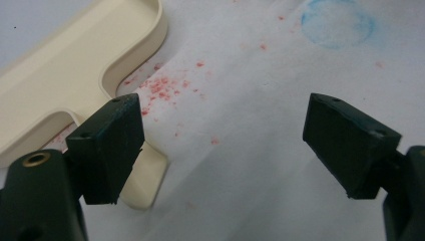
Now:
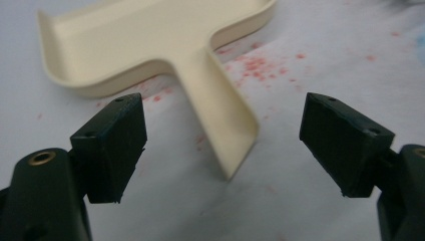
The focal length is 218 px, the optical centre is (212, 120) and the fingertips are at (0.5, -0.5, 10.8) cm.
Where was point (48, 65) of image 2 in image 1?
out of view
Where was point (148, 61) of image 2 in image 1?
[49, 116]
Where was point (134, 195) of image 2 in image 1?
out of view
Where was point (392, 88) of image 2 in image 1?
[287, 71]
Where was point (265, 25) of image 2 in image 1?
[163, 43]
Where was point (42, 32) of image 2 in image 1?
out of view
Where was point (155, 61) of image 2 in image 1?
[57, 114]
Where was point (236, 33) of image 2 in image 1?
[136, 60]
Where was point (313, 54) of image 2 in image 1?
[211, 59]
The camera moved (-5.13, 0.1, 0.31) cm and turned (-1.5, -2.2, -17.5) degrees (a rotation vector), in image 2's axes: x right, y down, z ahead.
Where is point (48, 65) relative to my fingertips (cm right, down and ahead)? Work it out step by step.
In image 1: out of view, so can't triangulate
Depth: about 14.2 cm
Right of the camera = (x - centre x) * depth / focal length = (48 - 212) * 14.2 / 218 = -10.7 cm
Down from the camera = (y - centre y) * depth / focal length = (65 - 120) * 14.2 / 218 = -3.6 cm
From the fingertips = (right, down, depth) - fingertips = (-10.7, -3.6, 14.2) - (0.5, -0.5, 10.8) = (-11.2, -3.1, 3.4) cm
If I closed now, would that point be between the fingertips? no
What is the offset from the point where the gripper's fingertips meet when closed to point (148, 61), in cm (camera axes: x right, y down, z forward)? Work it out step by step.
In image 1: (49, 116)
Lens distortion: small
Corrected for the turn = (49, 116) rotated by (1.5, 2.2, 17.5) degrees = (70, 64)
Parallax in x = 70 - 148 = -78 px
Pixels from centre = 70 - 212 = -142 px
Depth = (focal length * move right - pixels from centre * move ahead) / parallax = (218 * (-5.13) - (-142) * 0.31) / (-78) = (-1118.34 - (-44.02)) / (-78) = -1074.32 / (-78) = 13.8 cm
Right of the camera = (x - centre x) * depth / focal length = (148 - 212) * 13.8 / 218 = -4.1 cm
Down from the camera = (y - centre y) * depth / focal length = (61 - 120) * 13.8 / 218 = -3.7 cm
From the fingertips = (right, down, depth) - fingertips = (-4.1, -3.7, 13.8) - (0.5, -0.5, 10.8) = (-4.6, -3.2, 3.0) cm
If I closed now, would that point be between the fingertips? no
